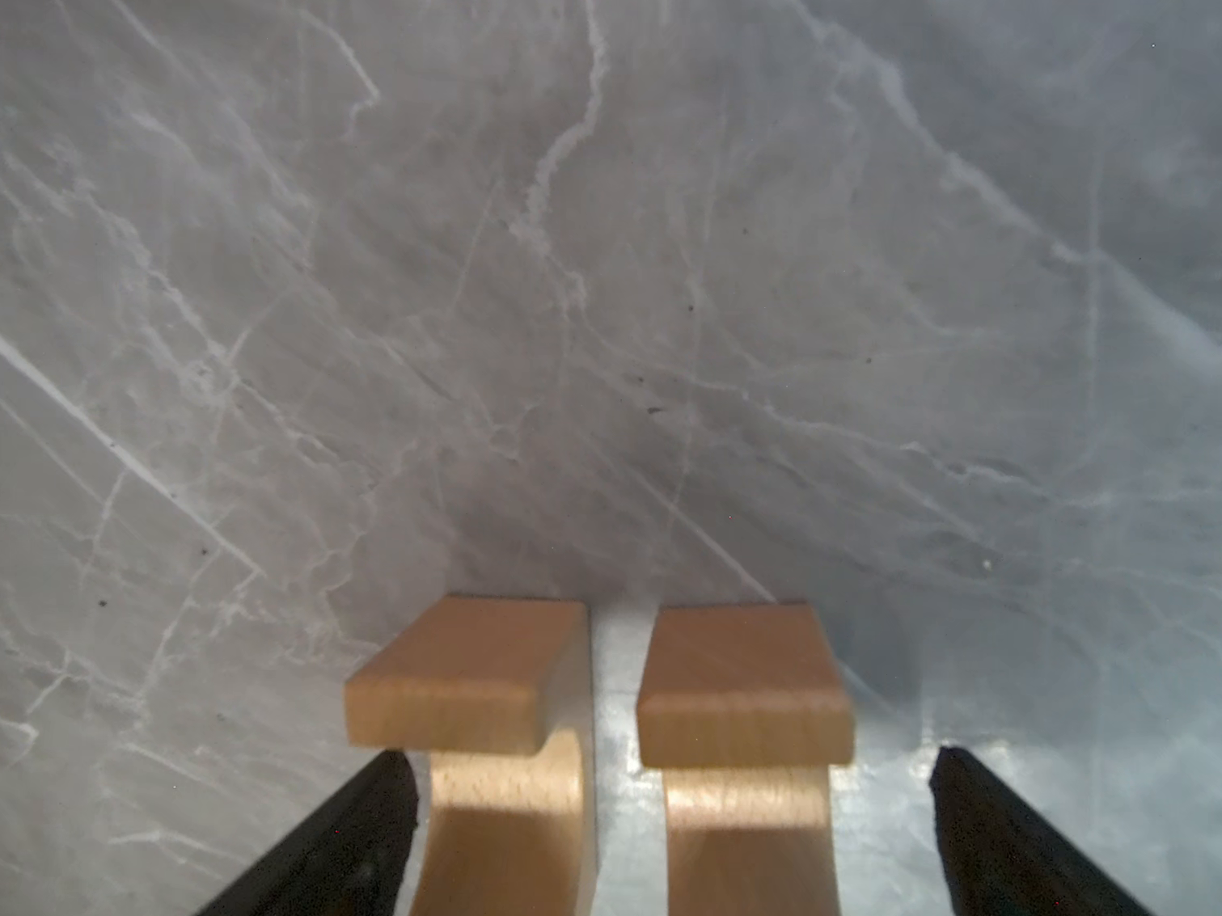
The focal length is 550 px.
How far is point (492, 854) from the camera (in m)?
0.097
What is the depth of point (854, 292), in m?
0.091
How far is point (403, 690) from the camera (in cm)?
7.7
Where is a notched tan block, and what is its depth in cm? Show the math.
Location: (741, 702)
Edges: (641, 687), (842, 685)
Size in pixels = sqrt((842 - 641)**2 + (687 - 685)**2) = 201 px
Real size ~ 2.8 cm
Depth = focal length * real size / size in pixels = 550 * 2.8 / 201 = 7.7 cm
